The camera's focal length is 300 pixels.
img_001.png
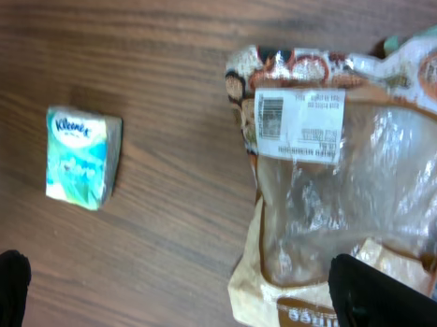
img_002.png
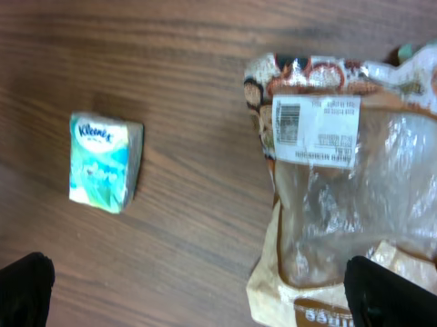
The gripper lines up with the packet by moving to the left.
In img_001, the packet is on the left.
